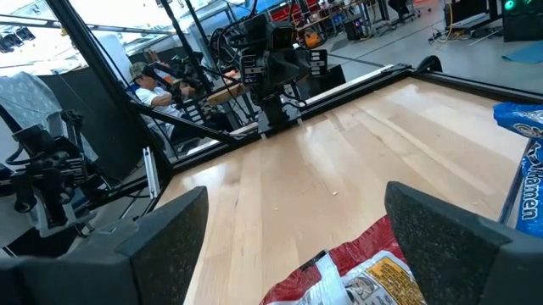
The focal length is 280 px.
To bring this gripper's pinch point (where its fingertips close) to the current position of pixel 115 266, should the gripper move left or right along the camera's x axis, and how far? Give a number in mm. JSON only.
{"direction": "left", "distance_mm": 41}

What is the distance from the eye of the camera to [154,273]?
6.8 centimetres

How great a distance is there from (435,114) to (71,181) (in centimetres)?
89.7

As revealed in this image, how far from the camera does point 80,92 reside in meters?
3.643

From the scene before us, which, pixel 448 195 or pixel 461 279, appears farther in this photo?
pixel 448 195

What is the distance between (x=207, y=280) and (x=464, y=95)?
21.46 inches

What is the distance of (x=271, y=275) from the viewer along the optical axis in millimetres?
326

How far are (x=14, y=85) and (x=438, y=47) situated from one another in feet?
16.499

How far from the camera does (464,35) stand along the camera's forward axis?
12.172 feet

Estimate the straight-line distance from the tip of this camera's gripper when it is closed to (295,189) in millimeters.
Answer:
366

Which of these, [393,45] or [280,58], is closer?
[280,58]

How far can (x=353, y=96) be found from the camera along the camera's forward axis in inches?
29.26

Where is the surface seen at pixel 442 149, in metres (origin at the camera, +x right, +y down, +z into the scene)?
(0.250, -0.004, 0.398)

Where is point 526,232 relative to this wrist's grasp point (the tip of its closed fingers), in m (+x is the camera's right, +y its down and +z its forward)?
(0.123, 0.024, 0.034)

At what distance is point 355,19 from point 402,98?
549.5 centimetres

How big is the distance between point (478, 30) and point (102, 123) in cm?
520.8

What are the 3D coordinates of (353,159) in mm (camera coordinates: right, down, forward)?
(143, 13, 477)

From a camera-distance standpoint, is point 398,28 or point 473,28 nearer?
point 473,28

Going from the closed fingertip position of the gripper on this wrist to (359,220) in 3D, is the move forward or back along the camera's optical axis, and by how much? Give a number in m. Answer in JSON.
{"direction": "forward", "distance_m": 0.235}

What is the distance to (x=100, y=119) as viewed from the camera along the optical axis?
377.4 centimetres

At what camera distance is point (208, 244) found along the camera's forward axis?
0.434 metres

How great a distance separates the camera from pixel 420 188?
0.348m

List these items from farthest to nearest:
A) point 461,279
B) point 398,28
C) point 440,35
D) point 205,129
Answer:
point 398,28, point 440,35, point 205,129, point 461,279

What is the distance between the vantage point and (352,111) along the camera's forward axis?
66.6 centimetres

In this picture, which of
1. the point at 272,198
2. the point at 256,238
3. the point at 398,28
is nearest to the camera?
the point at 256,238

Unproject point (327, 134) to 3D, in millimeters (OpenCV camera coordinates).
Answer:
(126, -40, 612)

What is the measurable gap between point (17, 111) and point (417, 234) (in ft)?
12.009
